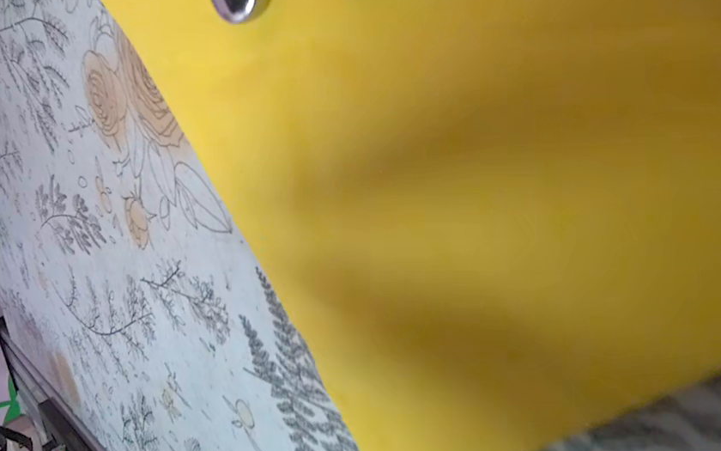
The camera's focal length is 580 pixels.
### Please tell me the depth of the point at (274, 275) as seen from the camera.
about 12.1 centimeters

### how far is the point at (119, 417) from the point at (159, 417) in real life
about 6.8 centimeters

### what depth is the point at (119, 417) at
about 27.9 centimeters

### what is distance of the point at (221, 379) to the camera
about 16.7 centimeters

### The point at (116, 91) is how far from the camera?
about 15.7 centimeters

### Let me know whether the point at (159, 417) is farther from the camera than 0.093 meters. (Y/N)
Y

